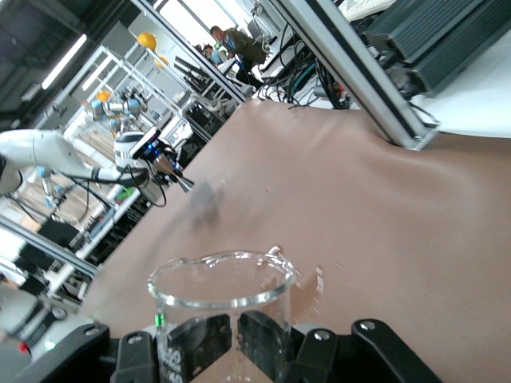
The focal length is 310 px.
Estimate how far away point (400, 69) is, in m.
0.489
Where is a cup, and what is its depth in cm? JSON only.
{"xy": [222, 319], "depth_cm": 10.7}
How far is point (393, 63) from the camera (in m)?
0.488
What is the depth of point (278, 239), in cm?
53.6
